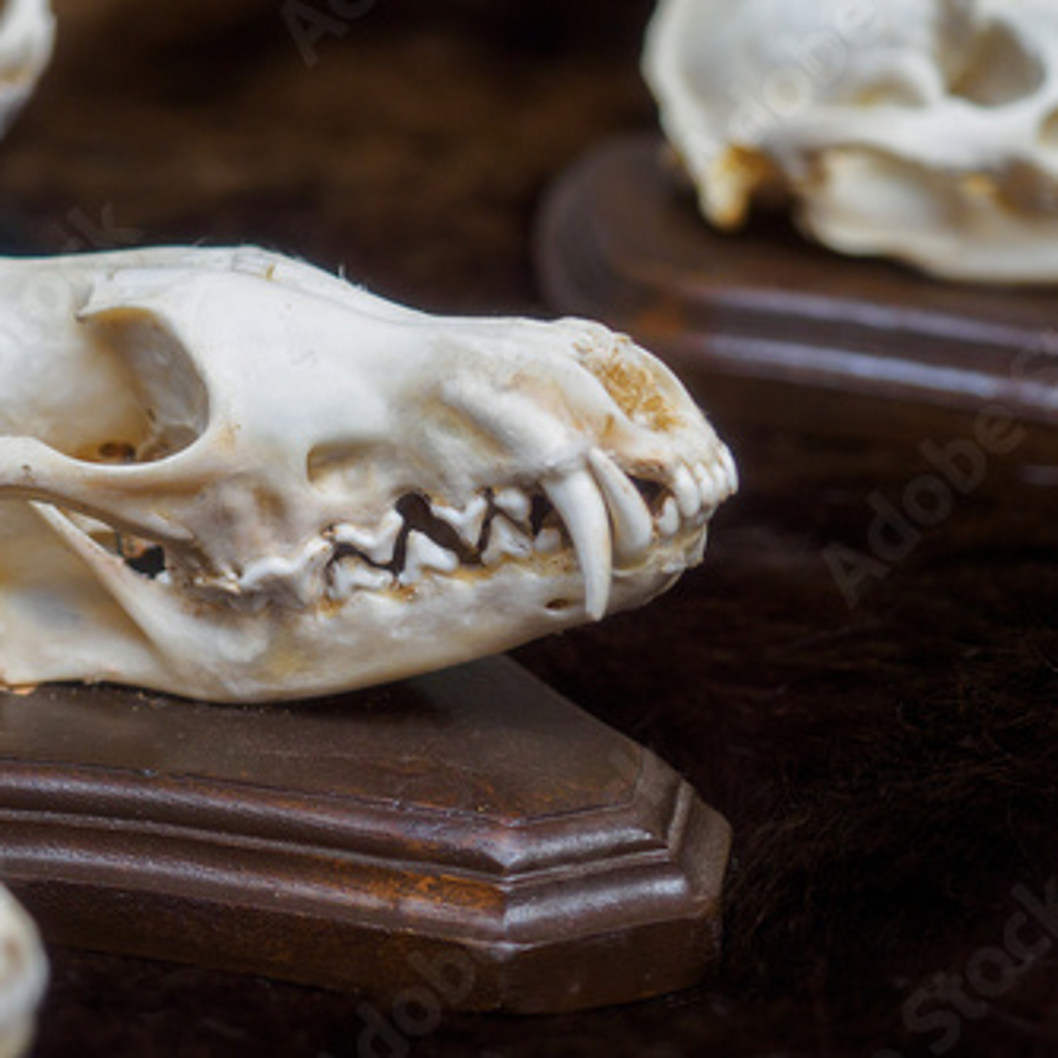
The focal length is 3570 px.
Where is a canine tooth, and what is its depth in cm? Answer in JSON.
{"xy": [587, 533], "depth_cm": 44.8}
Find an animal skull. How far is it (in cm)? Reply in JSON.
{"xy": [258, 473], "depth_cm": 45.9}
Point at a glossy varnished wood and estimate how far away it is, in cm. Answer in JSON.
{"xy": [289, 818], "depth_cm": 45.7}
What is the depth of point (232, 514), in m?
0.46
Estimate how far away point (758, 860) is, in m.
0.47
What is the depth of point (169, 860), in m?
0.46
